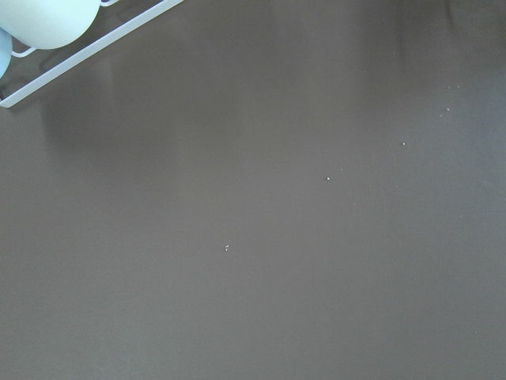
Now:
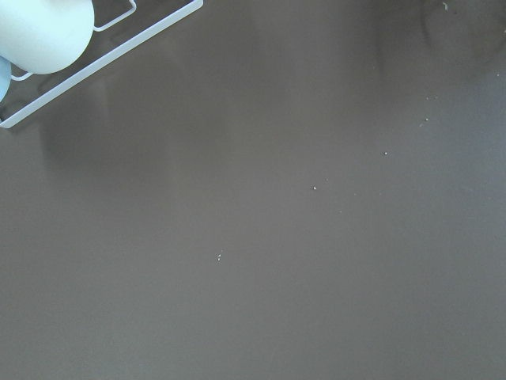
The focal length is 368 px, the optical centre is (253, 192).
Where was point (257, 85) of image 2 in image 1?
[271, 69]
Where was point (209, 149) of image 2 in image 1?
[219, 134]
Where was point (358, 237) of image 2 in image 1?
[372, 230]
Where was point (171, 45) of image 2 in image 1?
[181, 23]
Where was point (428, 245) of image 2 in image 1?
[444, 240]
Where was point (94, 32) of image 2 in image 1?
[101, 6]
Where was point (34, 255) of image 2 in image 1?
[34, 241]
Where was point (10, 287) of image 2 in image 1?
[9, 274]
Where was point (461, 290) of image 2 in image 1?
[476, 287]
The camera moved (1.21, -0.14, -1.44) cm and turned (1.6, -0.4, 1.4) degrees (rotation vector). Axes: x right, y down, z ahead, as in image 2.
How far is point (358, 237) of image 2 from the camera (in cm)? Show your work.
Match in image 1: (372, 230)
Lens distortion: small
Corrected for the turn = (372, 230) rotated by (-1.6, 0.4, -1.4) degrees = (376, 238)
Parallax in x = 376 - 358 = 18 px
Pixels from centre = 376 - 253 = 123 px
Depth = (focal length × move right - pixels from centre × move ahead) / parallax = (368 × 1.21 - 123 × (-1.44)) / 18 = (445.28 - (-177.12)) / 18 = 622.4 / 18 = 34.6 cm
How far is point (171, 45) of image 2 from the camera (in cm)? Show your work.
Match in image 1: (181, 23)
Lens distortion: small
Corrected for the turn = (181, 23) rotated by (-1.6, 0.4, -1.4) degrees = (181, 37)
Parallax in x = 181 - 171 = 10 px
Pixels from centre = 181 - 253 = -72 px
Depth = (focal length × move right - pixels from centre × move ahead) / parallax = (368 × 1.21 - (-72) × (-1.44)) / 10 = (445.28 - 103.68) / 10 = 341.6 / 10 = 34.2 cm
